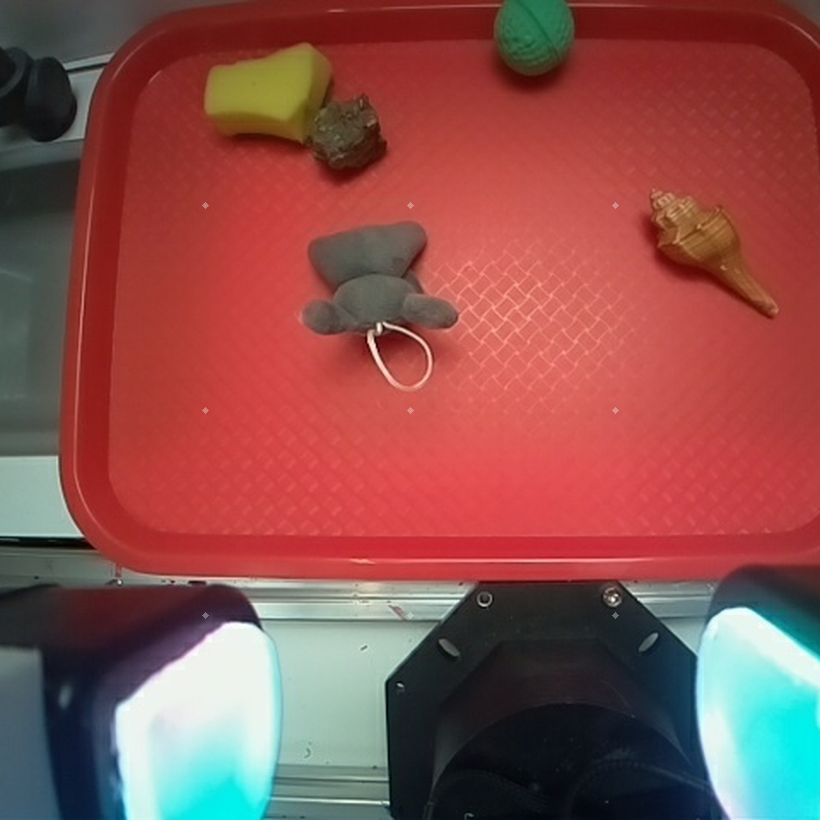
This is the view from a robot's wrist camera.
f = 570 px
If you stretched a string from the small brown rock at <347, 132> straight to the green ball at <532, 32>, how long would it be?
Going straight from the small brown rock at <347, 132> to the green ball at <532, 32> covers 110 mm.
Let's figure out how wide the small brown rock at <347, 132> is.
To grasp the small brown rock at <347, 132>, the gripper must open about 41 mm.
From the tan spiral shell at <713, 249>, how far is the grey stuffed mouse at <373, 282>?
The distance of the tan spiral shell at <713, 249> from the grey stuffed mouse at <373, 282> is about 173 mm.
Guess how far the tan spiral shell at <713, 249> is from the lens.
The tan spiral shell at <713, 249> has a depth from the camera of 285 mm.
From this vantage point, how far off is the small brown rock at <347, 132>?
Along the camera's viewing axis, the small brown rock at <347, 132> is 291 mm out.
